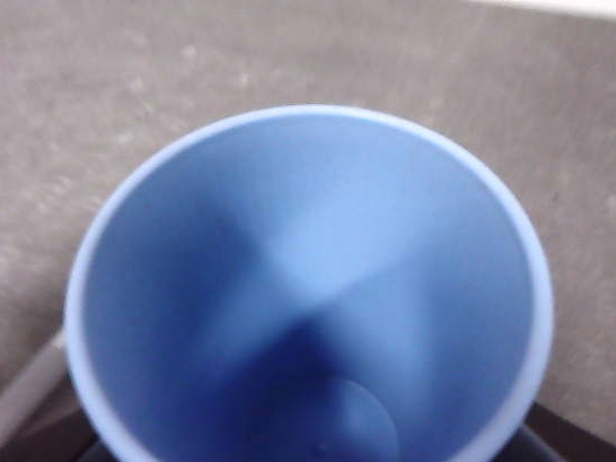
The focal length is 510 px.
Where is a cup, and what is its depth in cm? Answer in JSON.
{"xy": [306, 328], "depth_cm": 14.6}
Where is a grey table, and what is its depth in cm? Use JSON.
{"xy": [81, 102], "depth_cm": 45.9}
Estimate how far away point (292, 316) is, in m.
0.143
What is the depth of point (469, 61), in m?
0.459
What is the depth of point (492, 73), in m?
0.444
